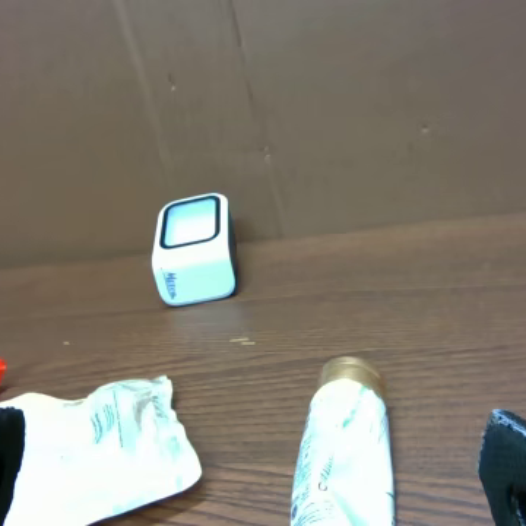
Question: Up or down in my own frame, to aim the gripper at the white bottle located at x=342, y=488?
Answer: down

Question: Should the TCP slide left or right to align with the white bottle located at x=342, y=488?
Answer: right

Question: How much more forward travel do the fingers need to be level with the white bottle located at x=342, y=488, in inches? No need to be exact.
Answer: 4 inches

